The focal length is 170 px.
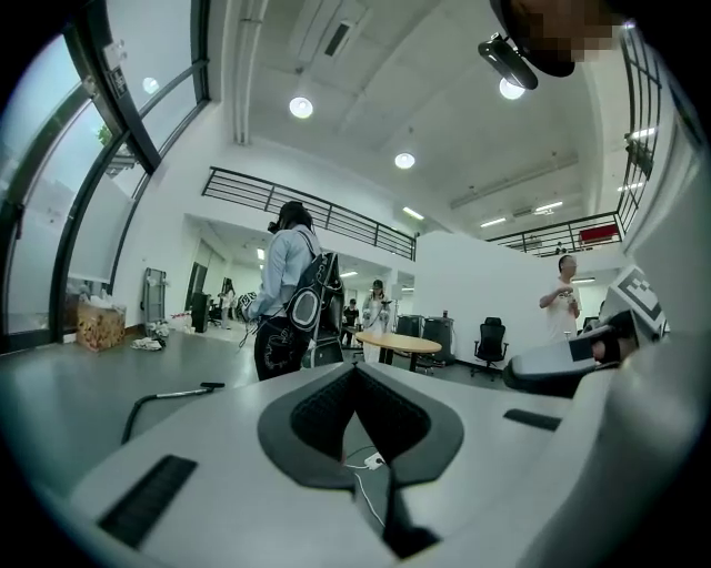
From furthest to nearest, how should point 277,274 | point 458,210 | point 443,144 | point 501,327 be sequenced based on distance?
1. point 458,210
2. point 443,144
3. point 501,327
4. point 277,274

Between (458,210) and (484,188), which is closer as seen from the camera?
(484,188)

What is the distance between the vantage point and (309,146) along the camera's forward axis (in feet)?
11.80

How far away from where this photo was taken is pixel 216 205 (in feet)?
8.92

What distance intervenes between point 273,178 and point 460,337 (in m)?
5.69

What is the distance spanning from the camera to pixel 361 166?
421.9 centimetres

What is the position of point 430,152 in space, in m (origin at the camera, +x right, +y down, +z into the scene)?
(2.234, -3.716, 3.841)

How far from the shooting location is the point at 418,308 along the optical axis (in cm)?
438.4

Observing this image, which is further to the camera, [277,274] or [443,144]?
[443,144]

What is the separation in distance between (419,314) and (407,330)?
2.295 ft

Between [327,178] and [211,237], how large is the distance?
3.55 metres

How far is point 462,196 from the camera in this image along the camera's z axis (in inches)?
199.42

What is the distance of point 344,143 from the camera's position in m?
3.94

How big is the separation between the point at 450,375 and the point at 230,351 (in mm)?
3947

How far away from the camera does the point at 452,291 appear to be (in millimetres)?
3717

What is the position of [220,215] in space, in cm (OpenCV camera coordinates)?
(-269.2, -135.1, 277.0)

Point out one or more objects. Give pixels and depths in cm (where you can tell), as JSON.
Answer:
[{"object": "round table", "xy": [400, 346], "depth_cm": 145.4}, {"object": "backpack", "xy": [317, 282]}]

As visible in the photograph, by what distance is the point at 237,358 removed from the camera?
7.277ft
